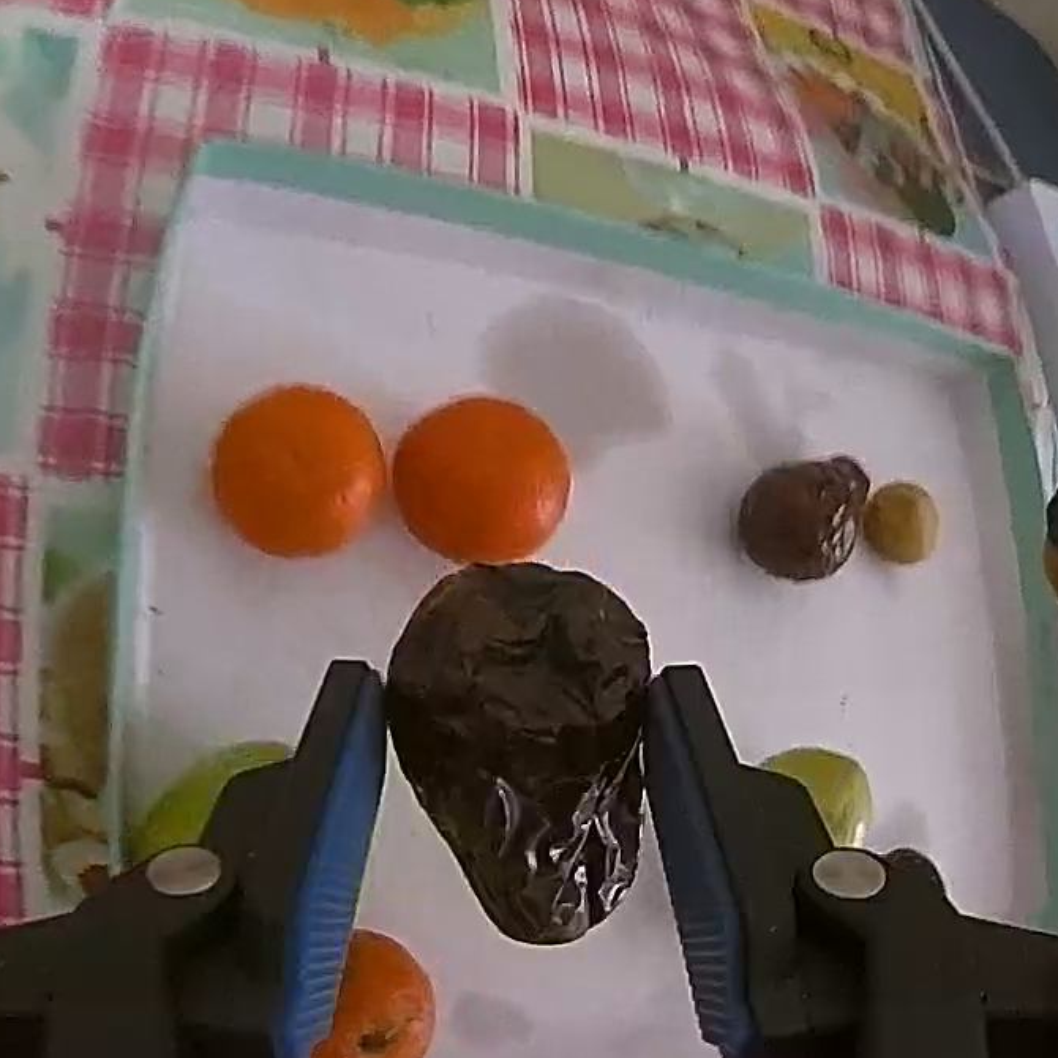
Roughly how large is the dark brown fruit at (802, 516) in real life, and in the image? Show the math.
True size ~ 3.2 cm
Opposite edges: (802, 461), (802, 580)
Apparent size = 580 - 461 = 119 px
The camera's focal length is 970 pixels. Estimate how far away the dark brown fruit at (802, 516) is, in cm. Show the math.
Distance from the camera = focal length * true size / apparent size = 970 * 3.2 / 119 = 26.1 cm
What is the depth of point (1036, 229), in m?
0.40
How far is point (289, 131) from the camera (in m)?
0.24
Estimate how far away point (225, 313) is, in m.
0.22
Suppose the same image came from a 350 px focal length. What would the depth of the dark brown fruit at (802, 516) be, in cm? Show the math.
Distance from the camera = focal length * true size / apparent size = 350 * 3.2 / 119 = 9.4 cm
